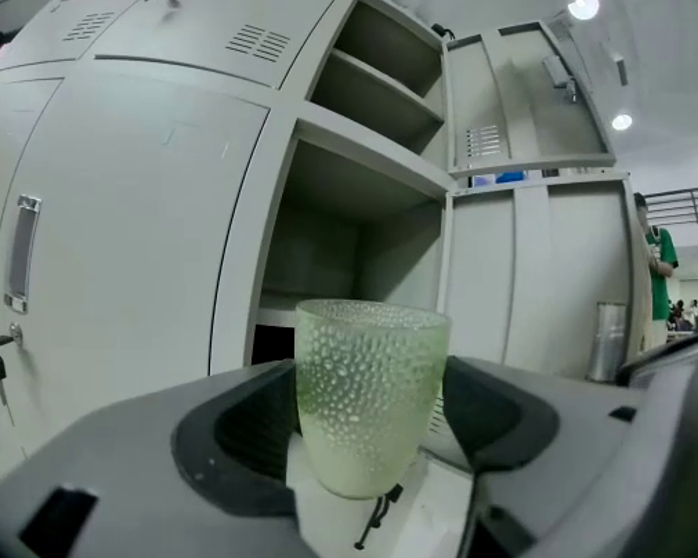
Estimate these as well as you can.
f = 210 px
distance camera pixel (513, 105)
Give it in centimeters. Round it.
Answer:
22 centimeters.
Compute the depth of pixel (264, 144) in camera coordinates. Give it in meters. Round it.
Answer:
0.17 meters.
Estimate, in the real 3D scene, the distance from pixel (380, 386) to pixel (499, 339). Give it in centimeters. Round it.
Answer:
22 centimeters.
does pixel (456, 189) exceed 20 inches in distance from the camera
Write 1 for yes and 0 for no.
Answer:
0
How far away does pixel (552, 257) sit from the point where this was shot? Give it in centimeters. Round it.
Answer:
19 centimeters.
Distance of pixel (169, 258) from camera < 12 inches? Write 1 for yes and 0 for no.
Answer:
1
